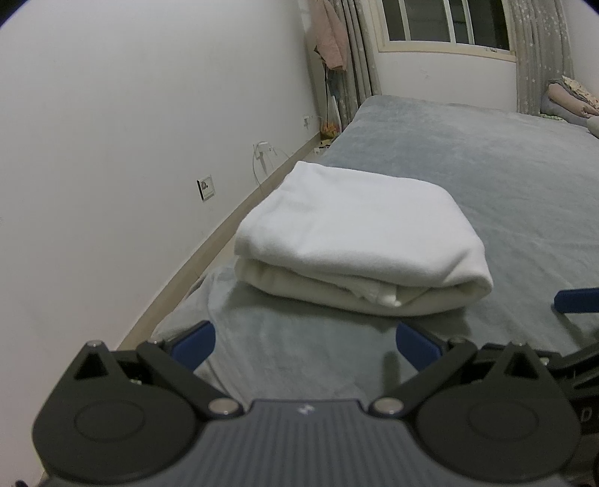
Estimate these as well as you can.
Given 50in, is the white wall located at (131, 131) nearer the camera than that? yes
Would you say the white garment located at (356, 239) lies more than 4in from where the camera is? yes
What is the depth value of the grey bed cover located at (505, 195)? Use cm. 36.3cm
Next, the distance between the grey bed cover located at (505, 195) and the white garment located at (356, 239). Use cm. 33.8cm
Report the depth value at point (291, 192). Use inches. 10.3in
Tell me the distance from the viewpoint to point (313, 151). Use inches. 89.2in
